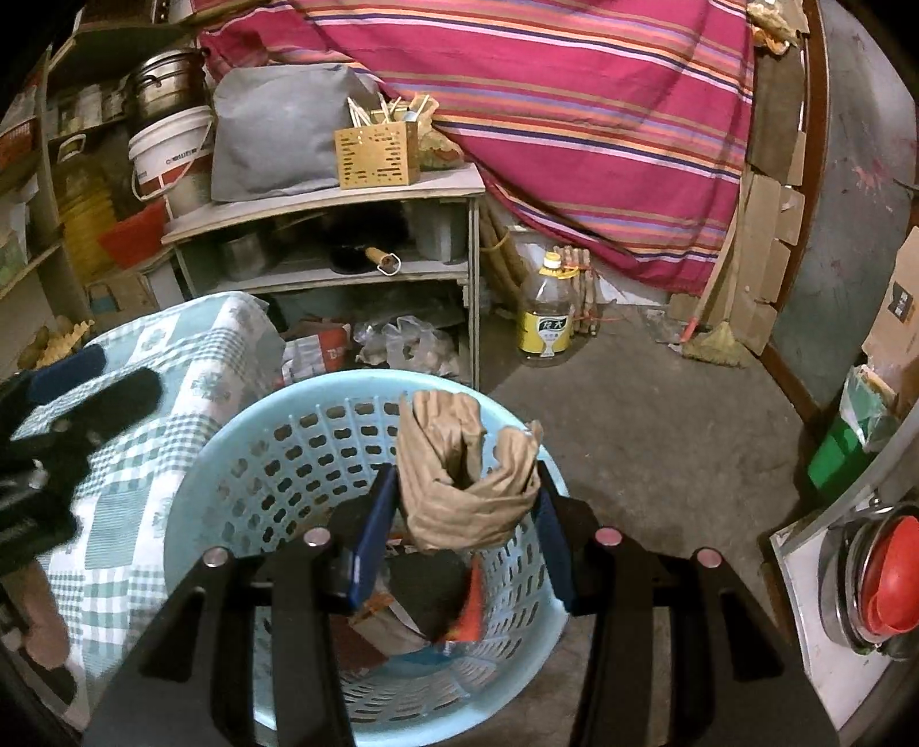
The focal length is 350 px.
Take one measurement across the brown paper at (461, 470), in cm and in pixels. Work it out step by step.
Physical size ≈ 4.3 cm
Edges: (398, 468), (536, 473)
Size in the image = √((536 − 398)² + (473 − 468)²) = 138 px
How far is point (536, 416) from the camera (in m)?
0.915
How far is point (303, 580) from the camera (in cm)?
5.8
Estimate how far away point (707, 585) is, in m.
0.053
